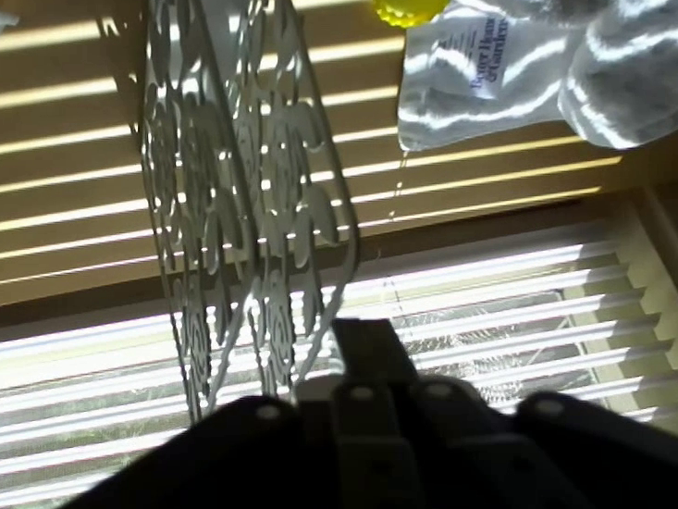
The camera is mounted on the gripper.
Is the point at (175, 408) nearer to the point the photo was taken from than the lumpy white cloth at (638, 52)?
No.
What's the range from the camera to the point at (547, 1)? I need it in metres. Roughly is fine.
0.29m.
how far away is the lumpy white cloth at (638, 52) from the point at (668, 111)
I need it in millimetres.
My estimate is 40mm.
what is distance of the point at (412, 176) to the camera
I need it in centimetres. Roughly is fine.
42cm, roughly.
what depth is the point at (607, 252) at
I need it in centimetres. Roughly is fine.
Looks like 54cm.
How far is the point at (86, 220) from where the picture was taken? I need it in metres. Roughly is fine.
0.38m or so.
